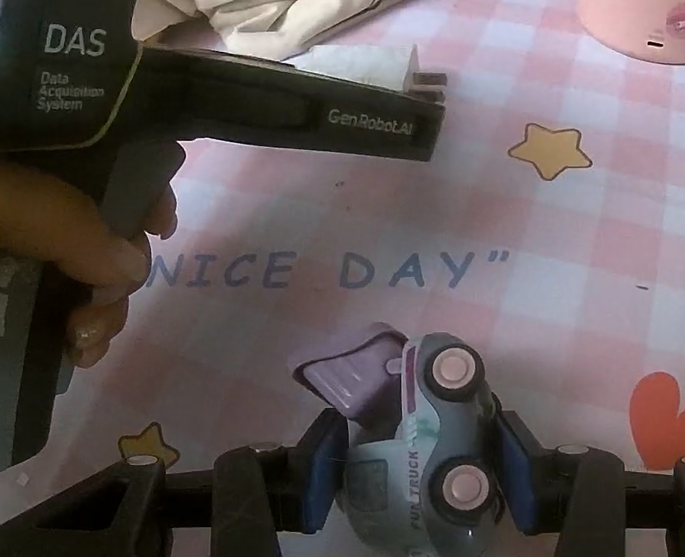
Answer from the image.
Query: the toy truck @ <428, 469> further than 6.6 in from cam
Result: Nope.
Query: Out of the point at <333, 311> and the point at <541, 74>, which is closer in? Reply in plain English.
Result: It looks like the point at <333, 311> is nearer.
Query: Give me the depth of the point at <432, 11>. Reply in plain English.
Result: That's 12 in.
